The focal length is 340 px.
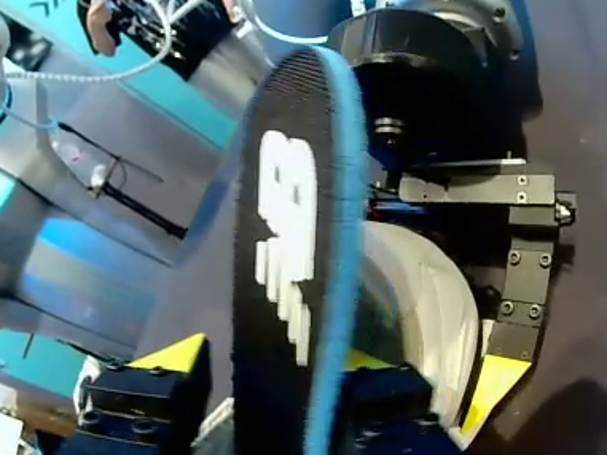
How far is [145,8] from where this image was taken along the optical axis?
1.01 meters

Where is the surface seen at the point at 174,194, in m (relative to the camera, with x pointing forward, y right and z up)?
(2.277, -0.923, 0.233)

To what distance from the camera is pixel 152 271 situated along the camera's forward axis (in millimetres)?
737

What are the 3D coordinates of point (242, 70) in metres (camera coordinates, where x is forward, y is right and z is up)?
(1.251, -0.235, 0.643)

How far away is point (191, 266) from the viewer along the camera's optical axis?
0.41 metres

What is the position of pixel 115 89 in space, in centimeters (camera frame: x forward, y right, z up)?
(189.2, -126.5, 94.6)

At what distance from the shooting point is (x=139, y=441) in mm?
58

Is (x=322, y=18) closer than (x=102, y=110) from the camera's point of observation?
Yes

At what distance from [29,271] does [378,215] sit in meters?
0.67

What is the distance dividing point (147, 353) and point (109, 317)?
0.35 meters

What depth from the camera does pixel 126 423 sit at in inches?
2.51

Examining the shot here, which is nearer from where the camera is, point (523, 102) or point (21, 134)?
point (523, 102)

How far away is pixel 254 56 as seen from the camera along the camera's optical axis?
4.200 ft

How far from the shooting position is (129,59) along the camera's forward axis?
6.192 ft

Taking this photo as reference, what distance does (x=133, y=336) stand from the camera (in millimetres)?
688

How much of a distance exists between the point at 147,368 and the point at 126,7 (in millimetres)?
1435

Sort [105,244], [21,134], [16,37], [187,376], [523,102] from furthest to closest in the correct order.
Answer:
[16,37] > [105,244] > [21,134] > [523,102] > [187,376]

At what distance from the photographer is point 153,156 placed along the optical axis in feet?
7.04

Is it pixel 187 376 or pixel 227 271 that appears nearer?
pixel 187 376

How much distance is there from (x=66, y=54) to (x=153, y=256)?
6.304 feet

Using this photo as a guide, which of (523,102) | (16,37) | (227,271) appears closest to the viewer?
(523,102)

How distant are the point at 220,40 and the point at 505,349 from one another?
1368 mm

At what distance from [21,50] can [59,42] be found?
28.9 centimetres
